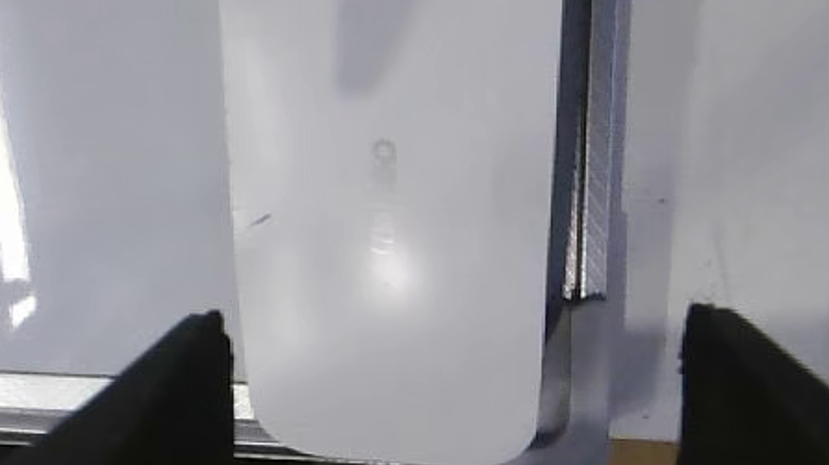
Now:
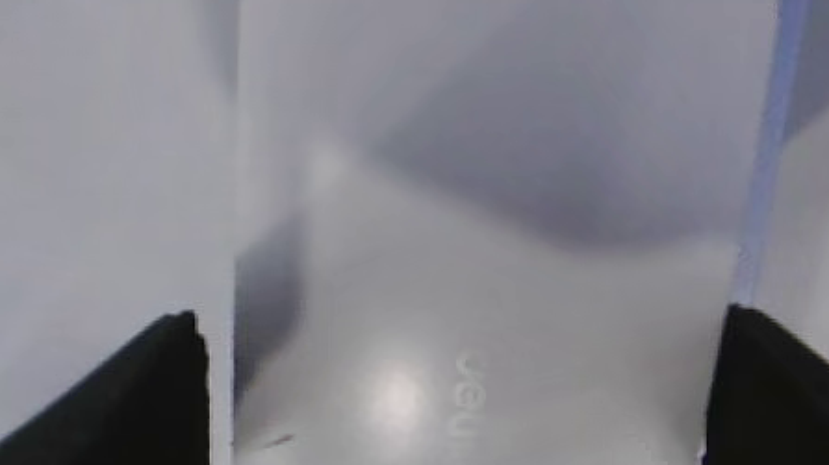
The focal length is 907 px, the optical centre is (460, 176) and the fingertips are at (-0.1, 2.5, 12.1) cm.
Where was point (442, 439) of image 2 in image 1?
[369, 202]
